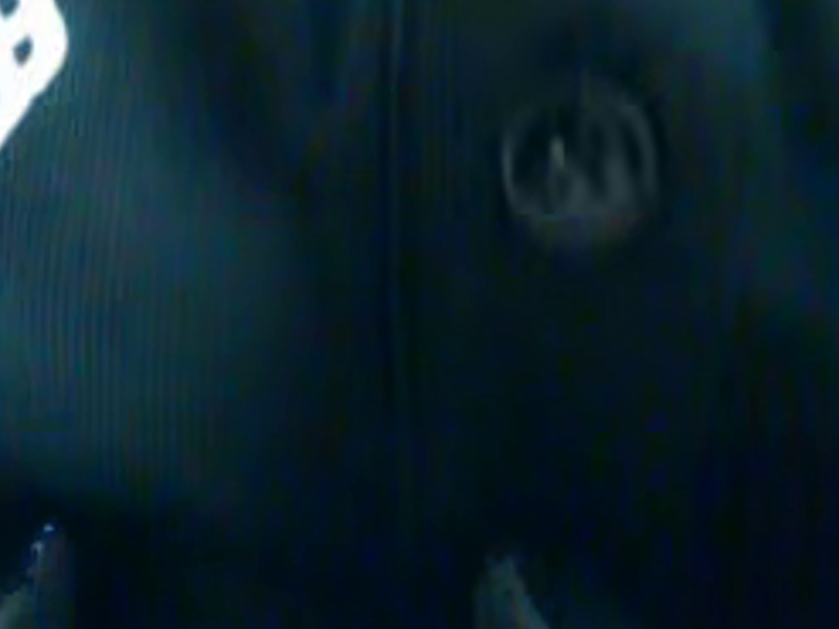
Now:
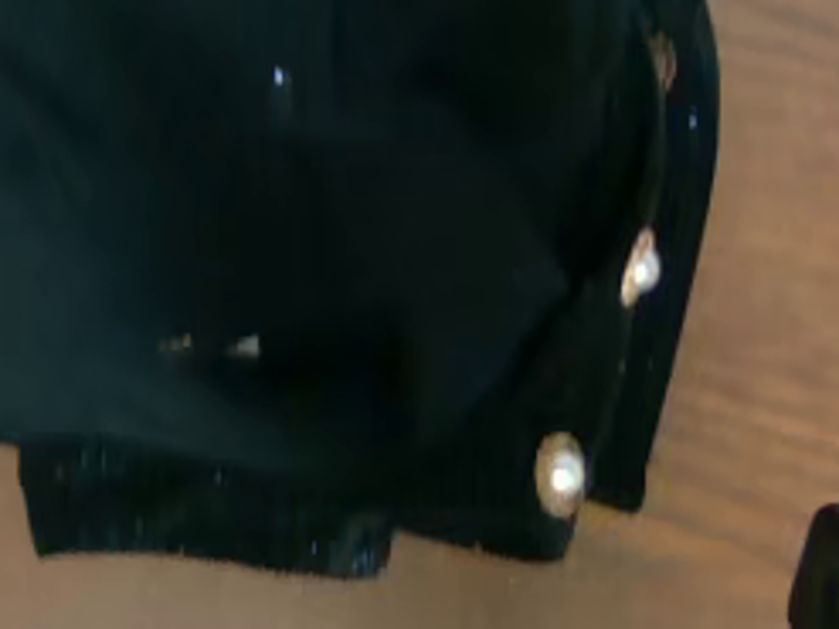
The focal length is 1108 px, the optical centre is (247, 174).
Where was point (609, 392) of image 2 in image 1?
out of view
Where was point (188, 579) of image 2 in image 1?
out of view
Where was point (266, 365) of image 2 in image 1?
out of view
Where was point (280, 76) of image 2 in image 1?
out of view
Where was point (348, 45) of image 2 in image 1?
out of view
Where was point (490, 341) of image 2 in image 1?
out of view
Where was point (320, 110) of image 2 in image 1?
out of view
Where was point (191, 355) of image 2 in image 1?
out of view
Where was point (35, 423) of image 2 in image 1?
out of view
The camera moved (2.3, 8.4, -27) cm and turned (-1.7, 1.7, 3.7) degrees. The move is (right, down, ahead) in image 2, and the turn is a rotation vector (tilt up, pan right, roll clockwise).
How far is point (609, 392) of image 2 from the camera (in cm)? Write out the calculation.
Match in image 1: out of view, so can't triangulate
Depth by eye ~ 33.5 cm
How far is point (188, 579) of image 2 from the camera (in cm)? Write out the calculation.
Match in image 1: out of view, so can't triangulate
Depth by eye ~ 36.5 cm
